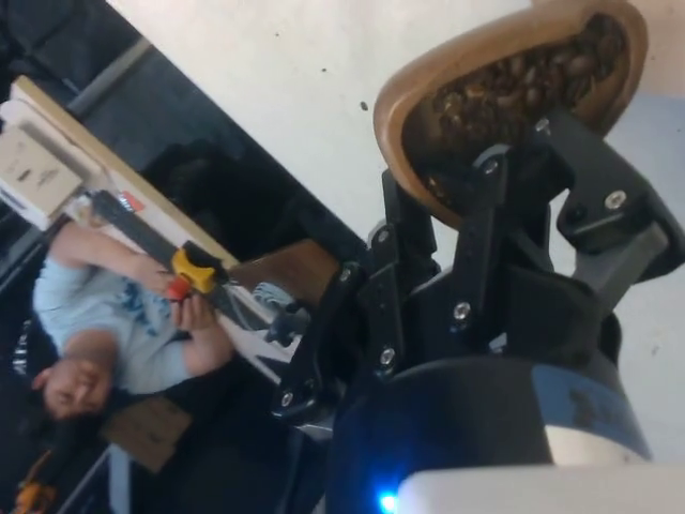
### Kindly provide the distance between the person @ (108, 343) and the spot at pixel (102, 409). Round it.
around 18 centimetres

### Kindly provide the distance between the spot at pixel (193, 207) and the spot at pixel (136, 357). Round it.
around 61 centimetres

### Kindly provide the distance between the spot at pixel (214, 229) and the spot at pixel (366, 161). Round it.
around 94 centimetres

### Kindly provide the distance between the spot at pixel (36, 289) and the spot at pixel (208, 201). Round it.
around 64 centimetres

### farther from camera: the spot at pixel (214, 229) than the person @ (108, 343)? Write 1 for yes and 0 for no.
0

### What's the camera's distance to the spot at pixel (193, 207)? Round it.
around 146 centimetres

